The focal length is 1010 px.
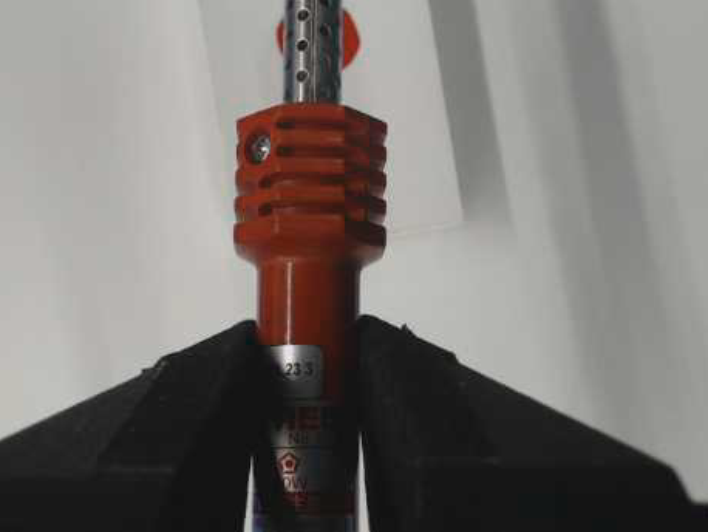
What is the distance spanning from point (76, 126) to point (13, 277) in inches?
1.73

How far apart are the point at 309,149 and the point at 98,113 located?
0.133 m

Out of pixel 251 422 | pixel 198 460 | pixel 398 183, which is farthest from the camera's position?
pixel 398 183

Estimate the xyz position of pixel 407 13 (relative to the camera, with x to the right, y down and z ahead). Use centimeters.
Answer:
(1.3, -6.2, 25.2)

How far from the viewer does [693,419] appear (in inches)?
10.44

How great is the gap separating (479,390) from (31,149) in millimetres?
191

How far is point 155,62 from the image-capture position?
0.269 m

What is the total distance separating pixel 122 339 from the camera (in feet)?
0.871

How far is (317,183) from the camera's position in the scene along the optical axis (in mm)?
152

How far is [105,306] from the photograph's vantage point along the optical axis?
266 millimetres

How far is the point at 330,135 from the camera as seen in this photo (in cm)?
15.2

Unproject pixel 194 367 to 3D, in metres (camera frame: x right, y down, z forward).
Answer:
(-0.020, 0.012, 0.122)

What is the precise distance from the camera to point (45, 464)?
8.6cm

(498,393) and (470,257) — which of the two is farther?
(470,257)

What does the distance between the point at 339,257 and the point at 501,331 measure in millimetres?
121

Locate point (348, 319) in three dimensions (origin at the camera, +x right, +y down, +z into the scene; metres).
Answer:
(-0.001, 0.008, 0.154)

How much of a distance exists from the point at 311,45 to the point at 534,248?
0.125m

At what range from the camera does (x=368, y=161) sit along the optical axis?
6.16 inches

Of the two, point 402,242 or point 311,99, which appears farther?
point 402,242

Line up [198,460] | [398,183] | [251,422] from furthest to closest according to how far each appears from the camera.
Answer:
[398,183] → [251,422] → [198,460]

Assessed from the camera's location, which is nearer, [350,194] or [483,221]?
[350,194]

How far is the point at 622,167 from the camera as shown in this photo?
26.8 centimetres

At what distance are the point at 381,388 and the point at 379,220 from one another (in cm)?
4.1
